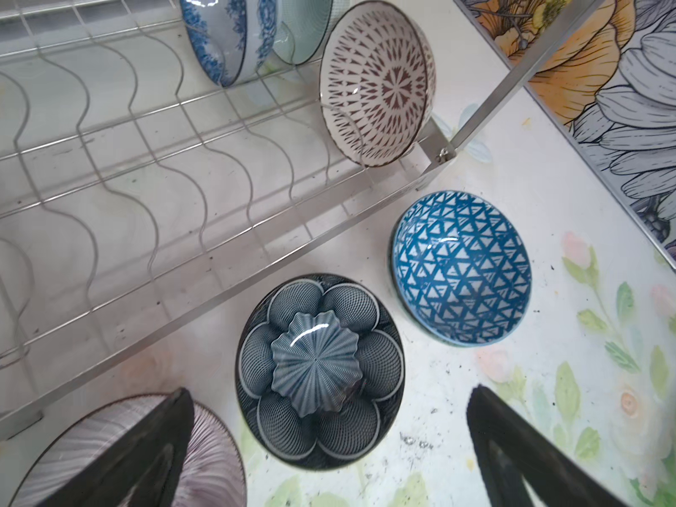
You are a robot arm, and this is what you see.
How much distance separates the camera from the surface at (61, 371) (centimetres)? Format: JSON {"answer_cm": 20.2}
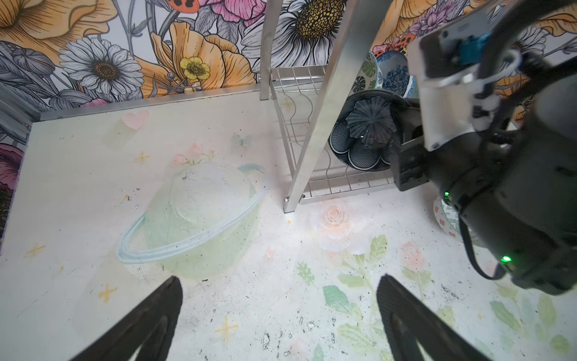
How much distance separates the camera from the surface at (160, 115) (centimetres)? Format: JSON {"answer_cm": 44.3}
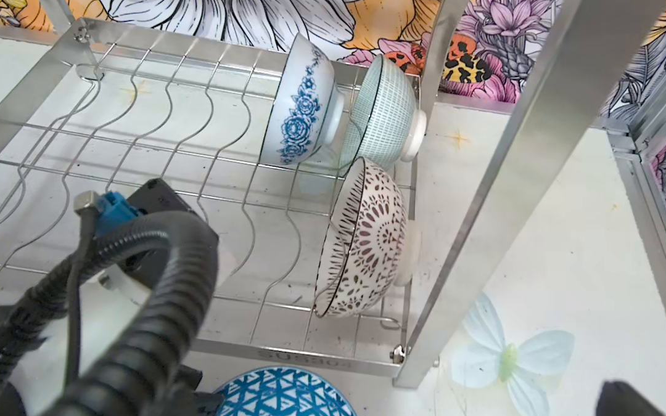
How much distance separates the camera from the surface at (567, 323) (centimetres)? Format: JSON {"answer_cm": 36.3}
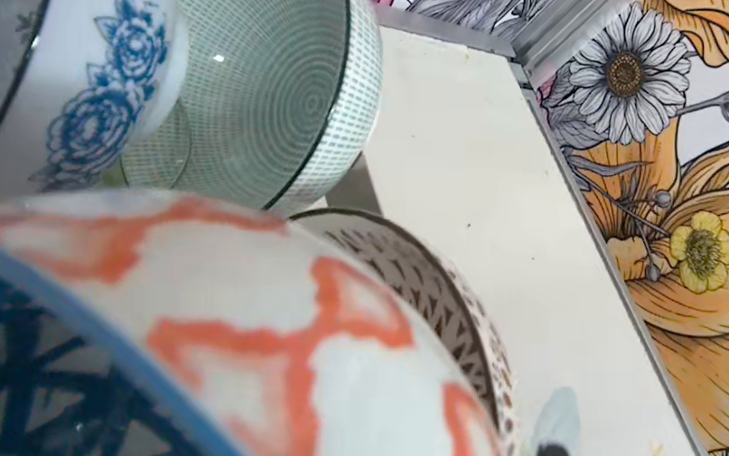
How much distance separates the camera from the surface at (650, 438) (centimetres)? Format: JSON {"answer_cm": 39.0}
